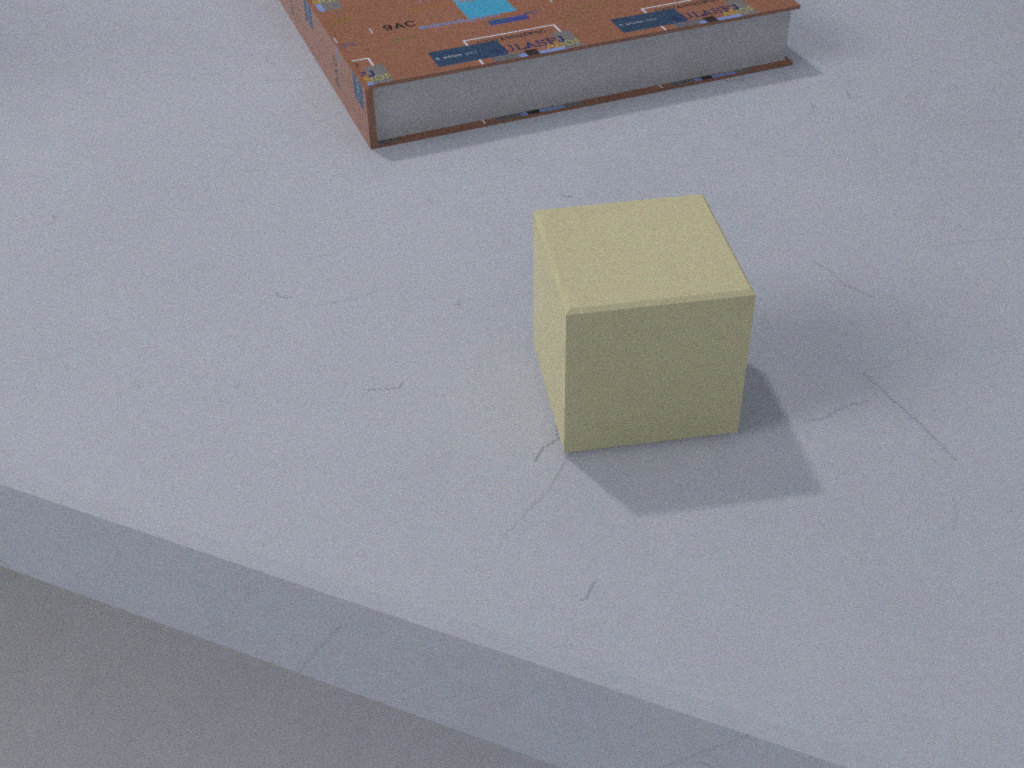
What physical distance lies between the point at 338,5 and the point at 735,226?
13.4 centimetres

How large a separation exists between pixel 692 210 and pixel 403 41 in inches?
4.99

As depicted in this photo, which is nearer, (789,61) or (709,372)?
(709,372)

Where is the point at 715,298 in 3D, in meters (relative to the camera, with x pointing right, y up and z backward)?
(0.035, 0.015, -0.216)

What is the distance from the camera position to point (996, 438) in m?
0.235

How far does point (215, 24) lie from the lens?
1.256 feet

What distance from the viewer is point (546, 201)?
0.991ft

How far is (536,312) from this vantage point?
24.9cm

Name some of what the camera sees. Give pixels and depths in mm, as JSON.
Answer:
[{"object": "cube", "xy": [639, 321], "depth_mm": 216}]

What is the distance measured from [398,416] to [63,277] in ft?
0.301

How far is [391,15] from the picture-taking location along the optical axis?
34.3cm

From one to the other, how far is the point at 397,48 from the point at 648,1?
73mm

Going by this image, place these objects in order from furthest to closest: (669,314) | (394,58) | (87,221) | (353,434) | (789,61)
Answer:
(789,61) > (394,58) > (87,221) > (353,434) > (669,314)

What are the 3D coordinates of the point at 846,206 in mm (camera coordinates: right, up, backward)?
(79, 42, -298)

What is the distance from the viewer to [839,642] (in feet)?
0.654

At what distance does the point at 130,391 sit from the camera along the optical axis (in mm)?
250

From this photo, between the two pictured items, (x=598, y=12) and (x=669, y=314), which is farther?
(x=598, y=12)

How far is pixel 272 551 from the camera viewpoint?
21.6cm
